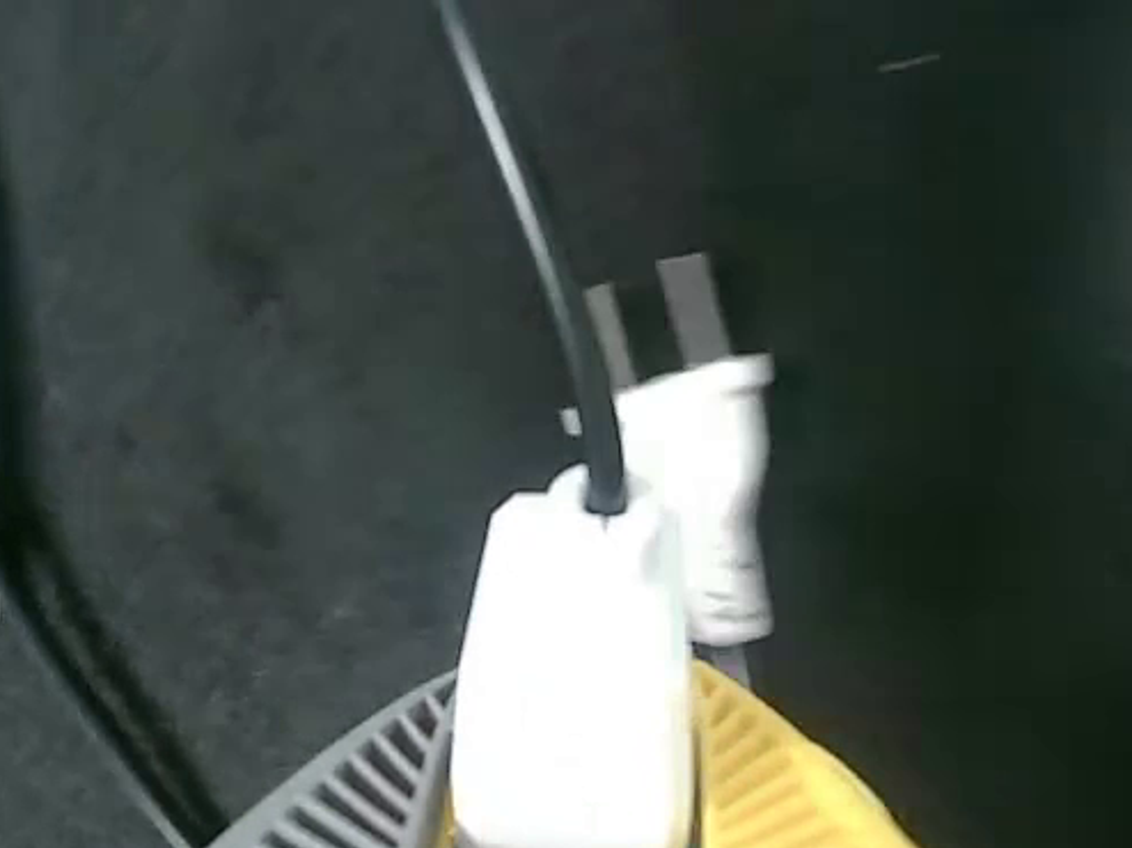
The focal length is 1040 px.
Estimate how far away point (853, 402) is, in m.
0.15
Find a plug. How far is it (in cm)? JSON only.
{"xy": [574, 720], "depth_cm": 10.4}
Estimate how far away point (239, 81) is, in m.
0.15
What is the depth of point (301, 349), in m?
0.15
